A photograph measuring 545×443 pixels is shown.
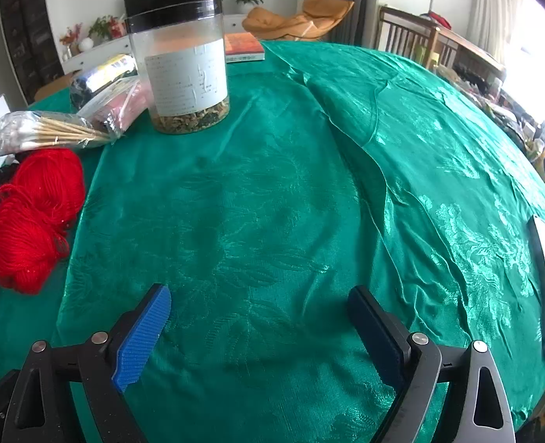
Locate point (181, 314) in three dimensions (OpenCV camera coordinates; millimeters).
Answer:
(-45, 47, 108)

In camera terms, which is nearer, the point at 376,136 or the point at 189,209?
the point at 189,209

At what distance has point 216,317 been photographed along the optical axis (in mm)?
109

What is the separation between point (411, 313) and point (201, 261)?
11.9 cm

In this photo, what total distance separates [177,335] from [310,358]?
6.5 centimetres

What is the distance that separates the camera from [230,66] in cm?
31.2

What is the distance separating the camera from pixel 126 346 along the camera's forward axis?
0.06 m

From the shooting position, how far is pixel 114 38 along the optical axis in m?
1.63

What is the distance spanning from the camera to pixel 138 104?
0.18m

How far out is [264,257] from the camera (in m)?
0.13

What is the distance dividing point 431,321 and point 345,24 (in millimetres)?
2695

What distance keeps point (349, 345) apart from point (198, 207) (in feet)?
0.39

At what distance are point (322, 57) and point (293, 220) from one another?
0.39m

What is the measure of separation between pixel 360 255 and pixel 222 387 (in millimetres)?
101

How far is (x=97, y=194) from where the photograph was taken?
0.15m

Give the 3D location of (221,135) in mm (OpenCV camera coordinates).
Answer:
(-44, -74, 196)

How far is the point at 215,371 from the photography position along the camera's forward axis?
3.66 inches

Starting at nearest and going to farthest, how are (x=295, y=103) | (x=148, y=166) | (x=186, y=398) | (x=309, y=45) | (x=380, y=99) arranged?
(x=186, y=398) → (x=148, y=166) → (x=295, y=103) → (x=380, y=99) → (x=309, y=45)

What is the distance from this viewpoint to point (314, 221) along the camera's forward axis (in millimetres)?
145

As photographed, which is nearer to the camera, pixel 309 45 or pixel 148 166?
pixel 148 166

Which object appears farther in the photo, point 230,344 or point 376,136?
point 376,136

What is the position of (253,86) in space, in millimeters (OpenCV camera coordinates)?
(-20, -166, 262)

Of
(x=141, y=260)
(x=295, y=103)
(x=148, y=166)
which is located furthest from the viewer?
(x=295, y=103)
